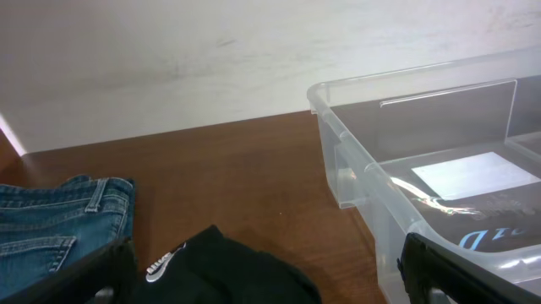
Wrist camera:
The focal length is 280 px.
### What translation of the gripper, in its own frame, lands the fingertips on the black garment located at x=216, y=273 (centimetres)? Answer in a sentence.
It's 4.7 centimetres left, 12.6 centimetres down and 9.6 centimetres forward in the gripper's frame.

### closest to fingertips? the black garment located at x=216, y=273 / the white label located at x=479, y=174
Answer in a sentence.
That's the black garment.

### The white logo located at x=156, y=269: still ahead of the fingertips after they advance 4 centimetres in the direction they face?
Yes

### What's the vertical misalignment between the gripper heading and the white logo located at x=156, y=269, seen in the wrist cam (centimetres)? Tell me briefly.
Just 12.0 centimetres down.

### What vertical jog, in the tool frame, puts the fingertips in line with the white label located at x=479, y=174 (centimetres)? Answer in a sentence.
The up/down move of the end effector in its own frame that lines it up with the white label located at x=479, y=174 is 10.7 centimetres down.

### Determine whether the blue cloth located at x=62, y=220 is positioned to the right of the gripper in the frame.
No

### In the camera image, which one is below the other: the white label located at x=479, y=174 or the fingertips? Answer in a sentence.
The fingertips appear below the white label located at x=479, y=174 in the camera image.

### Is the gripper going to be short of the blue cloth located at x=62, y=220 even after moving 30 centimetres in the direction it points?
No

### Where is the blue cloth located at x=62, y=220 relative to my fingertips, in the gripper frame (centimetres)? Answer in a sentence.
In the end effector's own frame, reaching the blue cloth located at x=62, y=220 takes a move of 25.4 centimetres left, 14.8 centimetres down and 19.0 centimetres forward.

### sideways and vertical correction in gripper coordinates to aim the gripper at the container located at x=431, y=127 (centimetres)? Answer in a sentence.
In the gripper's own frame, pointing the fingers straight at the container located at x=431, y=127 calls for a shift of 22.4 centimetres right and 6.4 centimetres down.

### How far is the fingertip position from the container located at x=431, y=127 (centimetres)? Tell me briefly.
37.1 centimetres, roughly.

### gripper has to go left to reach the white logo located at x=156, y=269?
Yes

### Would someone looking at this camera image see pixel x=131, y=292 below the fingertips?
Yes.

